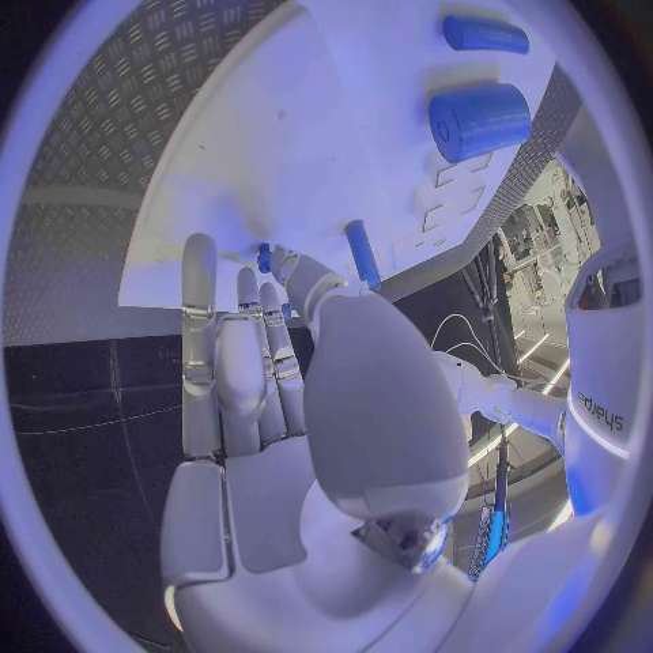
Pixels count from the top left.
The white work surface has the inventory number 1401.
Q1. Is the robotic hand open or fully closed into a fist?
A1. Open, with several fingers extended.

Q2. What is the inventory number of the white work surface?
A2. 1401

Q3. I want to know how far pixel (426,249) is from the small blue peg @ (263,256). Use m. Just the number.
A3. 0.274

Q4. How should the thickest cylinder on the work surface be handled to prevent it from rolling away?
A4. Grip it firmly around its sides.

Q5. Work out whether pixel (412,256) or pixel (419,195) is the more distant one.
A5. pixel (412,256)

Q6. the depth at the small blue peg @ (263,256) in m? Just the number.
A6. 0.122

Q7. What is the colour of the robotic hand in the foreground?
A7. The robotic hand is light grey.

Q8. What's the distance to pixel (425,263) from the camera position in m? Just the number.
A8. 0.365

